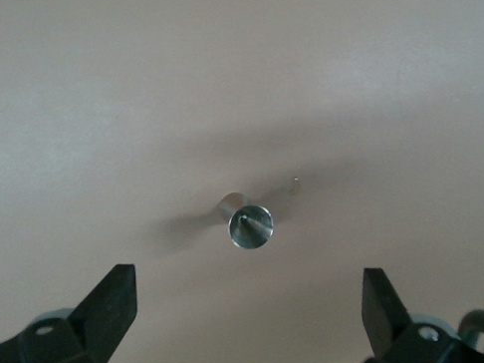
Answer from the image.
Let me know the depth of the jigger @ (250, 225). Answer: 41.2 cm
